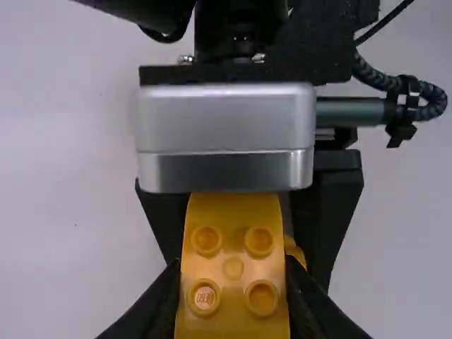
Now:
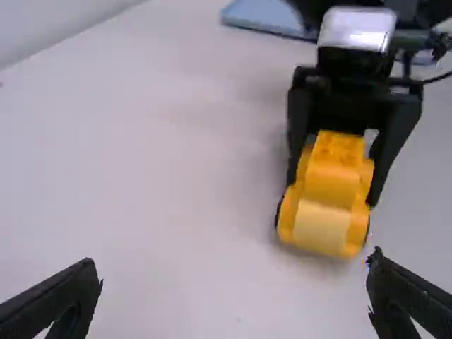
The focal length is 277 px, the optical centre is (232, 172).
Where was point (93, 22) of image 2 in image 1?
out of view
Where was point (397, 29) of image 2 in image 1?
moved
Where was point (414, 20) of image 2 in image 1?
moved
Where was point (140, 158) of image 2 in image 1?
out of view
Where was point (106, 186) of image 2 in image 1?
out of view
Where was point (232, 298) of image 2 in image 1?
out of view
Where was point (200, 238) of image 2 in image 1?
out of view
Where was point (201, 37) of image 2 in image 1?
[31, 21]
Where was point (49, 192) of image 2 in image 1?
out of view
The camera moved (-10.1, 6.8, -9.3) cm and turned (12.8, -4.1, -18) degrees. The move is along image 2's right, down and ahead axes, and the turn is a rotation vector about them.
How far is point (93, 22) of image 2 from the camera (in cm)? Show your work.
Same point in image 1: out of view, so can't triangulate
Depth ≈ 47.5 cm
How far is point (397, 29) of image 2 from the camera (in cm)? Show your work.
Same point in image 1: it moved, so can't triangulate
Depth ≈ 16.9 cm
